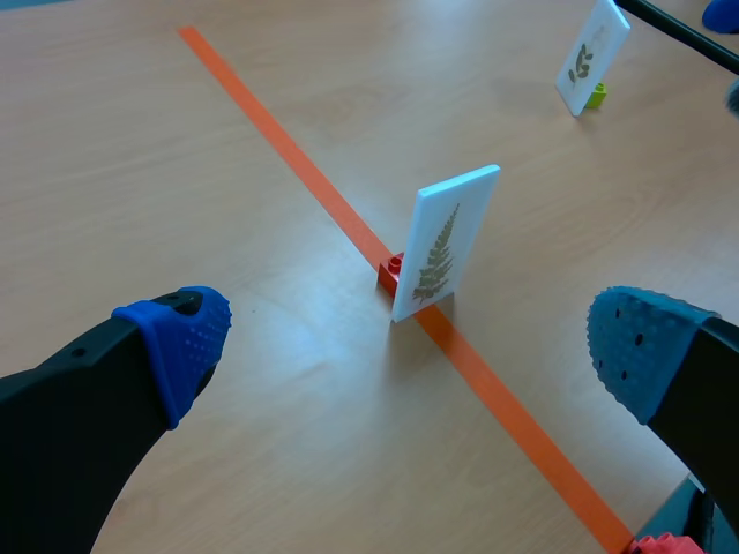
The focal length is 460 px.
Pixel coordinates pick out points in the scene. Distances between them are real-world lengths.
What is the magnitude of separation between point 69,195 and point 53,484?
0.320 metres

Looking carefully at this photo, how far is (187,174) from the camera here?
1.133 ft

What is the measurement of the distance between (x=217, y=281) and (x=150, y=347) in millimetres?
225

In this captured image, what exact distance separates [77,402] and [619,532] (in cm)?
28.2

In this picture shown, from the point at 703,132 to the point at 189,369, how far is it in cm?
56.2

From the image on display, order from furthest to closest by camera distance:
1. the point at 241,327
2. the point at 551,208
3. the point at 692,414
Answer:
the point at 551,208
the point at 241,327
the point at 692,414

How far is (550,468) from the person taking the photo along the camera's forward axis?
0.263m

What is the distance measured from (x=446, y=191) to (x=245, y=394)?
0.161m

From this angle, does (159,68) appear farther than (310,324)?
Yes

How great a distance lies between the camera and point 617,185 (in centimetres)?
40.4

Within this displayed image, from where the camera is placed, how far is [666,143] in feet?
1.469

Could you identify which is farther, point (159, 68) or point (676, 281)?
point (159, 68)

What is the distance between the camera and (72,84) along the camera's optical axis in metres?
0.380

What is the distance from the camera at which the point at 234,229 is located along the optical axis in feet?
1.064

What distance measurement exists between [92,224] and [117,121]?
0.351 feet

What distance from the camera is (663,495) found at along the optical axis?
26.3 cm

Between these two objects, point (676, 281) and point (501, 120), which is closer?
point (676, 281)

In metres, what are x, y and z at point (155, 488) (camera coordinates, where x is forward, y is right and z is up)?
(0.231, -0.112, -0.104)

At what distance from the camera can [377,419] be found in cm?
26.6

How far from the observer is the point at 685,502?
0.262m

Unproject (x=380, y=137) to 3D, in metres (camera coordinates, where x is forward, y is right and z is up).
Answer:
(0.396, 0.007, 0.130)

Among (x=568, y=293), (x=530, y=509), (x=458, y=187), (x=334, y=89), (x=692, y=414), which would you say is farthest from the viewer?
(x=334, y=89)

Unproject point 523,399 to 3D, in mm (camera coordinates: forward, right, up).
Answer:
(284, 95, -71)
